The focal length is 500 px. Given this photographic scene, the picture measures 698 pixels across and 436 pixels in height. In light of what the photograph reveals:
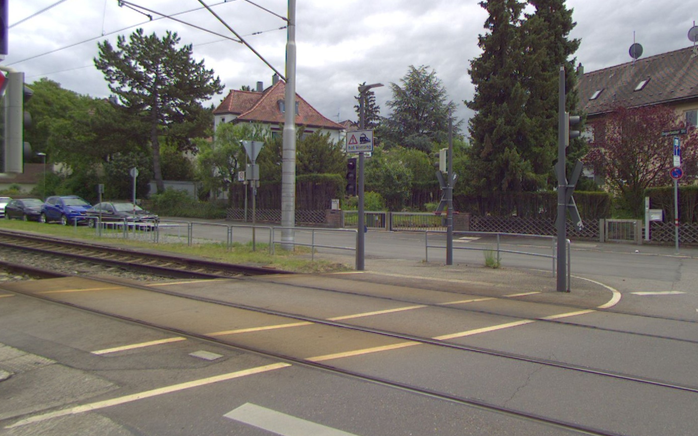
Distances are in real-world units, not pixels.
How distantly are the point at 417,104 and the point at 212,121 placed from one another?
68.0 ft

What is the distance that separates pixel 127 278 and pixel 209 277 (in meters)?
1.38

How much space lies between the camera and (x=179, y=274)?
34.2ft

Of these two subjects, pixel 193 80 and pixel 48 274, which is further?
pixel 193 80

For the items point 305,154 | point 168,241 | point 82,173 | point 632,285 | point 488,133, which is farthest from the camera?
point 82,173

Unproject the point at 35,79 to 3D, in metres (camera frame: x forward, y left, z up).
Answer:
(68.94, 43.69, 18.53)

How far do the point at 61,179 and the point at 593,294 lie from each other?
160ft

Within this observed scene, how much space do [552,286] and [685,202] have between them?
14004mm

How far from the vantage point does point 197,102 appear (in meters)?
41.2

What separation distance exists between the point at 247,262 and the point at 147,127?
37689 mm

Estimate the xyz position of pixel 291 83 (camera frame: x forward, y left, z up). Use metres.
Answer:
(16.42, 1.93, 4.33)

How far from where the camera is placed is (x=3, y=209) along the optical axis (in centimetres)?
3280

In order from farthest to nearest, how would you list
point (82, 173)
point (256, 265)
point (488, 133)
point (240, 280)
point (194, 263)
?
point (82, 173), point (488, 133), point (194, 263), point (256, 265), point (240, 280)

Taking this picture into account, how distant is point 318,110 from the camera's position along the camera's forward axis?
4283 centimetres

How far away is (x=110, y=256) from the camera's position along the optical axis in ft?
38.7

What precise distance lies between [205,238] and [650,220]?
1766 cm

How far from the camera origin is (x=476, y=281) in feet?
30.4

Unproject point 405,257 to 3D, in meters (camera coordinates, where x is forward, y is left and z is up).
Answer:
(14.52, -1.65, -1.10)

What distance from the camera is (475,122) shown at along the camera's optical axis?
23.2m

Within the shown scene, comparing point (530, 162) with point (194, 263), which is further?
point (530, 162)

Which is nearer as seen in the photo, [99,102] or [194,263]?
[194,263]

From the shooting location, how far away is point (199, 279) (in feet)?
28.3

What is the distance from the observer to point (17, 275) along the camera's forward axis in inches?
350
